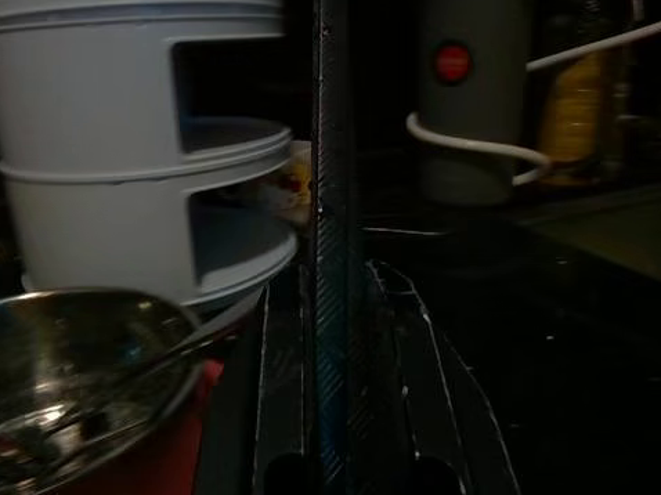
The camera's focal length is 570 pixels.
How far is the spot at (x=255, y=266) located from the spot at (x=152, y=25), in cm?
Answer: 20.1cm
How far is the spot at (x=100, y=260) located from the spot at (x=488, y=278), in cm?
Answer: 30.2cm
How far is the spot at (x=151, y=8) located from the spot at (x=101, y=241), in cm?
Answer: 16.1cm
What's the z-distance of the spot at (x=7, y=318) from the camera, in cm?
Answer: 23.1cm
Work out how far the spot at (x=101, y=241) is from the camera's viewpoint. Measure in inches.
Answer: 15.2in
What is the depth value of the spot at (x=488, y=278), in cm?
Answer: 46.5cm
